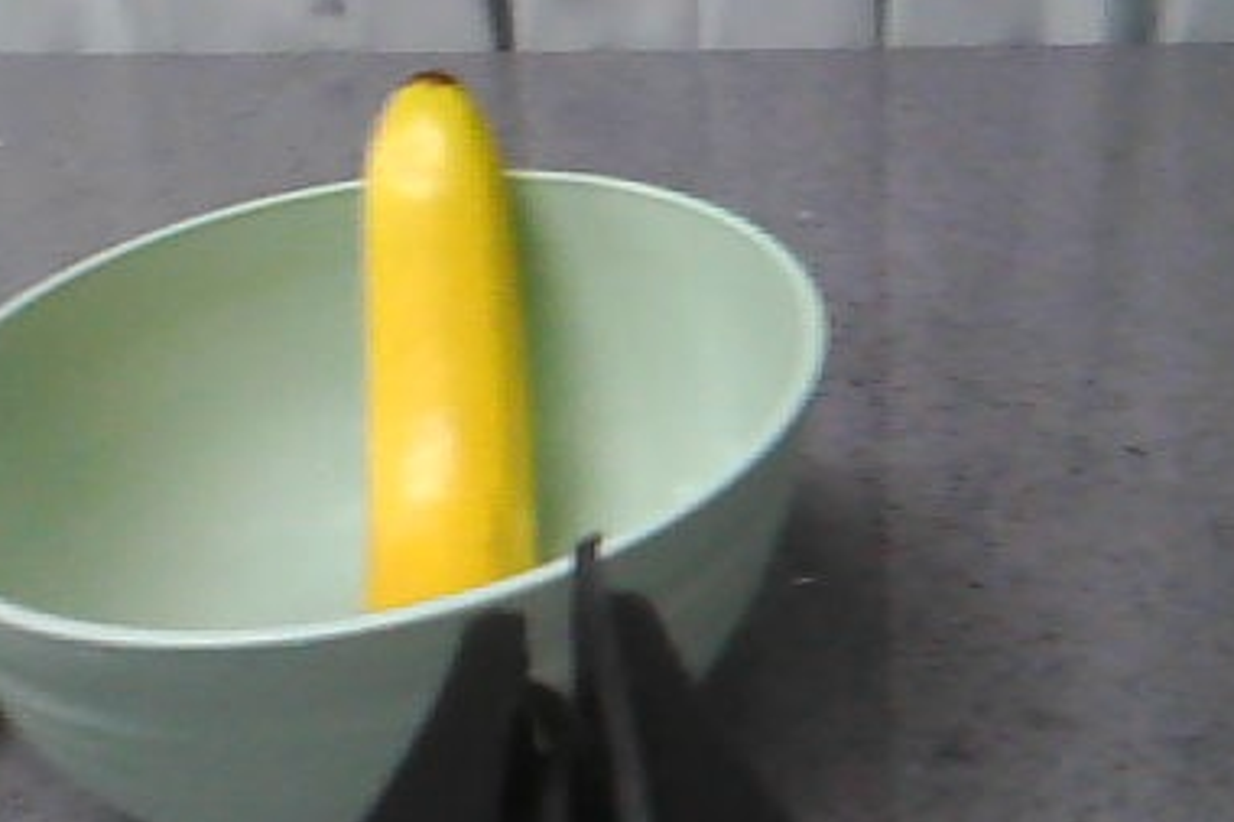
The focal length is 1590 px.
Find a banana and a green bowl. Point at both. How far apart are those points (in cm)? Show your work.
Banana: at (453, 449), depth ~ 37.6 cm
Green bowl: at (121, 475), depth ~ 40.6 cm
Gap across the image ~ 8.6 cm
Depth gap = 40.6 - 37.6 = 3.0 cm
Distance = sqrt(gap across the image**2 + depth gap**2) = sqrt(8.6**2 + 3.0**2) = 9.1 cm
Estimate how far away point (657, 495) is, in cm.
40.5
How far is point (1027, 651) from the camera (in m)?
0.386
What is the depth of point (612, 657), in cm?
10.2
